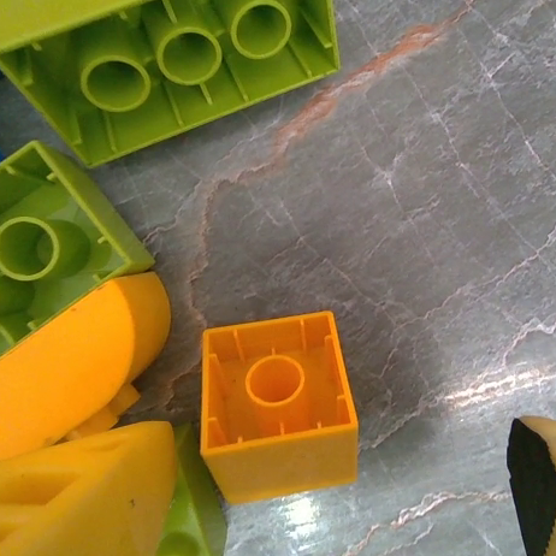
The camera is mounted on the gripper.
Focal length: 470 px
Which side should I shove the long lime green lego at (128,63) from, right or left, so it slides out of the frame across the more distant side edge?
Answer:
left
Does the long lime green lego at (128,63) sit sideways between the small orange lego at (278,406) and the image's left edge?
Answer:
yes
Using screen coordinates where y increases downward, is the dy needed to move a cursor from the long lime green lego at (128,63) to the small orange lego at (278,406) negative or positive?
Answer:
positive
